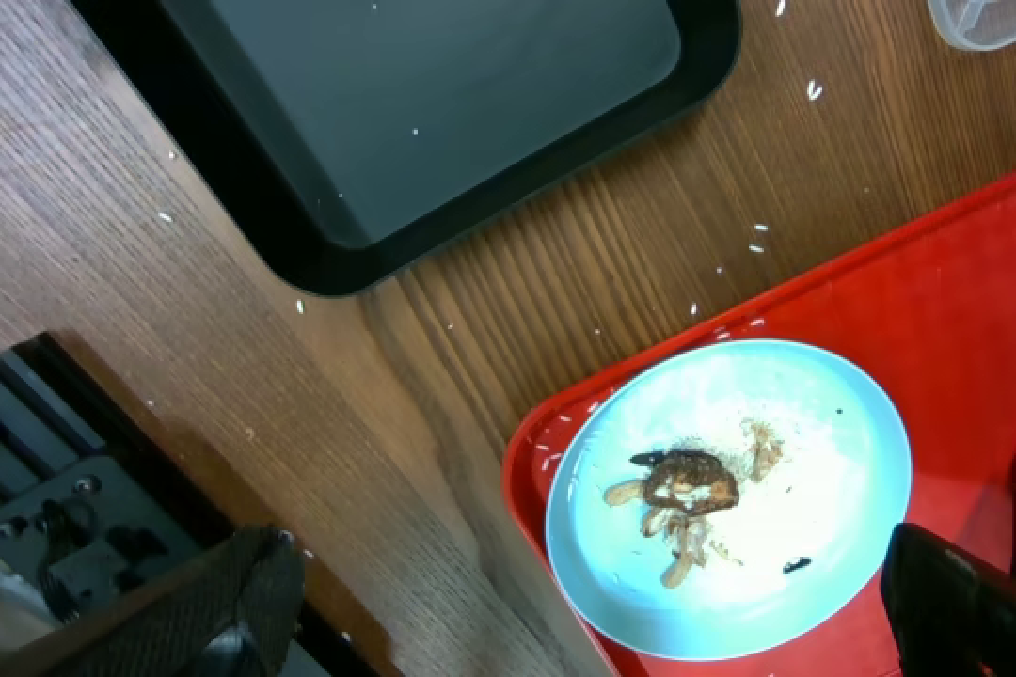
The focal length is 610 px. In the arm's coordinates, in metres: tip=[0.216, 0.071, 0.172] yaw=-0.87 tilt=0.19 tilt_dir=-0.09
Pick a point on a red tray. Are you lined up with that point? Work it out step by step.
Red tray: at (1011, 303)
Going straight down, the gripper lands at: (534, 282)
Gap right in the picture ≈ 0.238 m
Gap up in the picture ≈ -0.015 m
Picture right, in the arm's axes = (cos(yaw), sin(yaw)) = (cos(-0.87), sin(-0.87)) = (0.645, -0.764)
Picture up, in the arm's axes = (-sin(yaw), cos(yaw)) = (0.764, 0.645)
Move = gap right × picture right + gap up × picture up = 0.238 × (0.645, -0.764) + (-0.015) × (0.764, 0.645) = (0.142, -0.192) m
Goal = tip + move = (0.216, 0.071) + (0.142, -0.192) = (0.358, -0.121) m
Length of the move = √(0.142² + (-0.192)²) = 0.239 m
Lined up (within 0.02 m)? 0.239 ≥ 0.02, so no
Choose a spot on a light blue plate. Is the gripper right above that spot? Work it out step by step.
Light blue plate: at (727, 617)
Going straight down, the gripper lands at: (534, 282)
Gap right in the picture ≈ 0.101 m
Gap up in the picture ≈ -0.190 m
Picture right, in the arm's axes = (cos(yaw), sin(yaw)) = (cos(-0.87), sin(-0.87)) = (0.645, -0.764)
Picture up, in the arm's axes = (-sin(yaw), cos(yaw)) = (0.764, 0.645)
Move = gap right × picture right + gap up × picture up = 0.101 × (0.645, -0.764) + (-0.190) × (0.764, 0.645) = (-0.080, -0.200) m
Goal = tip + move = (0.216, 0.071) + (-0.080, -0.200) = (0.136, -0.129) m
Length of the move = √((-0.080)² + (-0.200)²) = 0.215 m
Lined up (within 0.02 m)? 0.215 ≥ 0.02, so no
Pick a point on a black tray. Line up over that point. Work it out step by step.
Black tray: at (333, 237)
Going straight down, the gripper lands at: (534, 282)
Gap right in the picture ≈ -0.082 m
Gap up in the picture ≈ 0.022 m
Picture right, in the arm's axes = (cos(yaw), sin(yaw)) = (cos(-0.87), sin(-0.87)) = (0.645, -0.764)
Picture up, in the arm's axes = (-sin(yaw), cos(yaw)) = (0.764, 0.645)
Move = gap right × picture right + gap up × picture up = -0.082 × (0.645, -0.764) + 0.022 × (0.764, 0.645) = (-0.036, 0.077) m
Goal = tip + move = (0.216, 0.071) + (-0.036, 0.077) = (0.180, 0.148) m
Length of the move = √((-0.036)² + 0.077²) = 0.085 m
Already lined up (within 0.02 m)? 0.085 ≥ 0.02, so no
